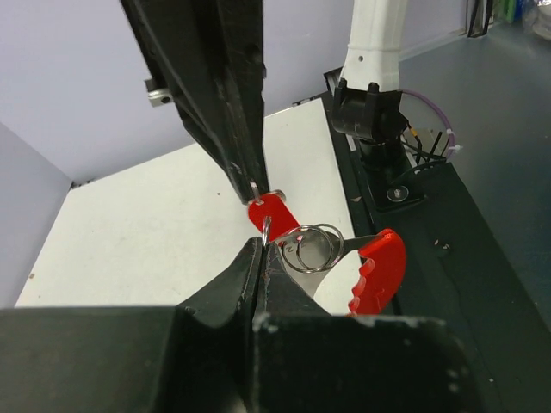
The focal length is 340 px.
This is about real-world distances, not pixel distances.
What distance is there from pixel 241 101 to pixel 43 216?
0.866 meters

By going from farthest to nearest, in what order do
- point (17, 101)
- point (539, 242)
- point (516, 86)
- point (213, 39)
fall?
point (17, 101), point (516, 86), point (539, 242), point (213, 39)

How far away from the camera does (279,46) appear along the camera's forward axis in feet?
2.296

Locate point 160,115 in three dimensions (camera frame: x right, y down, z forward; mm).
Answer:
(-271, -227, 809)

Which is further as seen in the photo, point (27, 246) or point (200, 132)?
point (27, 246)

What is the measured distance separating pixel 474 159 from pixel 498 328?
0.247m

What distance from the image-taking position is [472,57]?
0.619 metres

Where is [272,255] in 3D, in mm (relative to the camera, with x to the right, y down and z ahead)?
(0, 17, 124)

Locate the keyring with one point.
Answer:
(314,249)

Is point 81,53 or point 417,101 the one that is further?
point 81,53

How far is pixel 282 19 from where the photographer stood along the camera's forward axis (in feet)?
2.161

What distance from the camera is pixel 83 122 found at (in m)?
0.811

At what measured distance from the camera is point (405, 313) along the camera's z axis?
0.399m

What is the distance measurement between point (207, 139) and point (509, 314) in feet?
1.190

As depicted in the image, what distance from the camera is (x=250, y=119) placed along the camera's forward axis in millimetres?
188

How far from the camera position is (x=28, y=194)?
81.6 cm

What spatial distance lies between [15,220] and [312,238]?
86.4 centimetres

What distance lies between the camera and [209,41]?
167 mm

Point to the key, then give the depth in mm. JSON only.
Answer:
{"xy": [272, 212], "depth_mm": 200}
